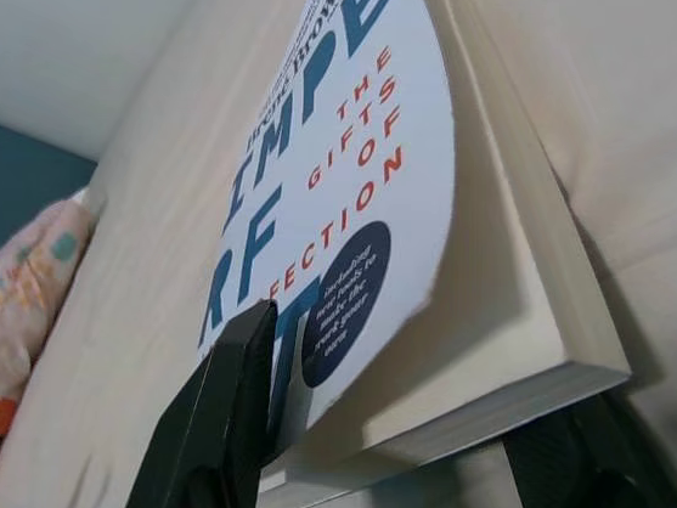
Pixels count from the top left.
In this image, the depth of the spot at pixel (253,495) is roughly 79 millimetres.
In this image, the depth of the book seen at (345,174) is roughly 122 millimetres.
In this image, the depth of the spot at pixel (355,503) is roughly 119 millimetres.
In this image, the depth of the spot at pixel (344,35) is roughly 167 millimetres.
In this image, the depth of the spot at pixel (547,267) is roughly 72 millimetres.
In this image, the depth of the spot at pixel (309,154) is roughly 156 millimetres.
